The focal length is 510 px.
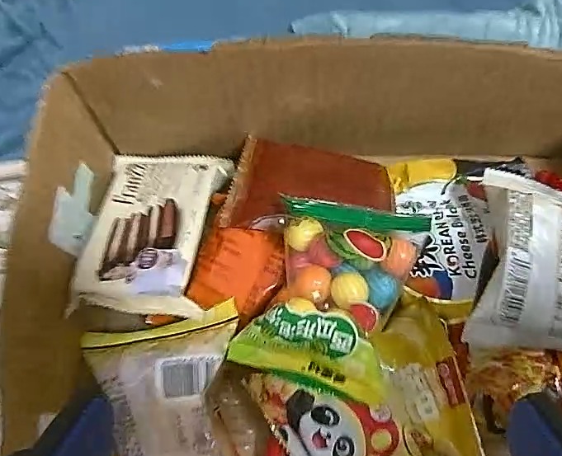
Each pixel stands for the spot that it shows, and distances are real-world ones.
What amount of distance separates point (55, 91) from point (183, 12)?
59.9 cm

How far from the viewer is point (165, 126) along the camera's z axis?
27.0 cm

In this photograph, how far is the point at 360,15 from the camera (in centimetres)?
72.0

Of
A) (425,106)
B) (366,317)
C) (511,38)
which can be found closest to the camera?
(366,317)

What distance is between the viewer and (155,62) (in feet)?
0.72

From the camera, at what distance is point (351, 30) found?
70.5 centimetres

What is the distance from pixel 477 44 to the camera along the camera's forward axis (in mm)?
208

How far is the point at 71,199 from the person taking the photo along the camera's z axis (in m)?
0.24

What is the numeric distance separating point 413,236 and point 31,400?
0.20m

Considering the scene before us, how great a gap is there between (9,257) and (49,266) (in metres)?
0.03

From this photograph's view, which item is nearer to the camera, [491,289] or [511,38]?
[491,289]

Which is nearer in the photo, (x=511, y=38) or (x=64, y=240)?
(x=64, y=240)

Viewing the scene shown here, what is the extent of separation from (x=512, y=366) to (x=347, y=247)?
108 millimetres

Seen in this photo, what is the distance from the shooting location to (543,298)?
20.8 cm

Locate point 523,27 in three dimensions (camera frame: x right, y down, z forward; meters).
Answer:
(0.348, -0.295, 0.637)

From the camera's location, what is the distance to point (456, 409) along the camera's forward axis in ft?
0.71

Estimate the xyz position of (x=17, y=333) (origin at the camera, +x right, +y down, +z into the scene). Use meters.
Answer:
(-0.114, 0.044, 0.194)

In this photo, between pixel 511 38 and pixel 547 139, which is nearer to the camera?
pixel 547 139

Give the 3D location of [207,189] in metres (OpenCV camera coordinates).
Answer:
(-0.039, -0.021, 0.269)

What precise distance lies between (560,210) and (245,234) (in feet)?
0.53

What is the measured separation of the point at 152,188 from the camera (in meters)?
0.27

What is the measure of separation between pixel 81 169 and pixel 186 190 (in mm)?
59

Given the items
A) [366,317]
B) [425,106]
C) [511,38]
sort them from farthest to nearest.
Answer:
[511,38] > [425,106] > [366,317]
